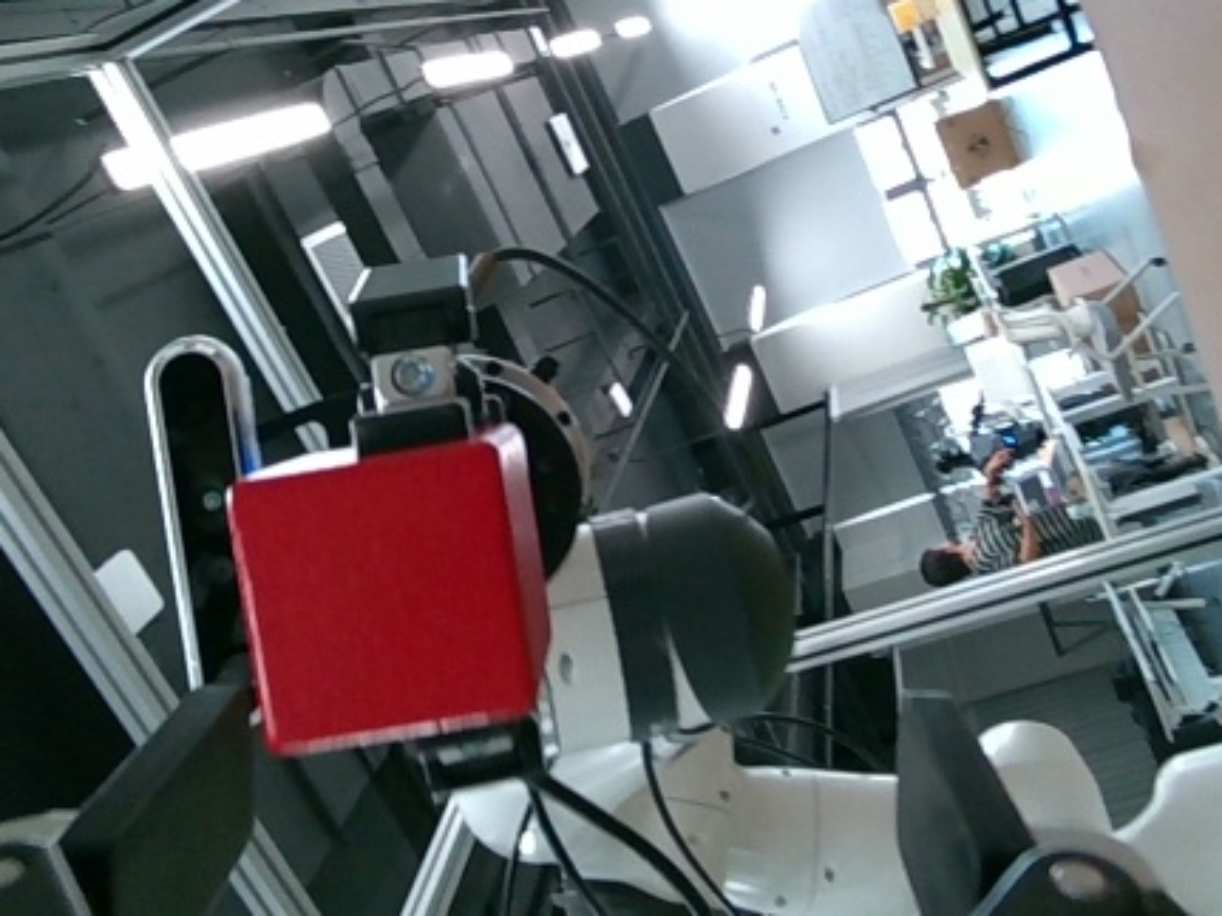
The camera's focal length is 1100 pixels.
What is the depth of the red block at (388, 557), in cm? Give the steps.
Physical size ≈ 5.8 cm
Endpoints: (373, 457), (415, 735)
Size in the image = √((415 - 373)² + (735 - 457)²) = 281 px
Depth = focal length × physical size / size in the image = 1100 × 5.8 / 281 = 22.7 cm
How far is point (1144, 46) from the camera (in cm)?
107.3
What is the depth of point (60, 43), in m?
1.37
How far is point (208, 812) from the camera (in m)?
0.14
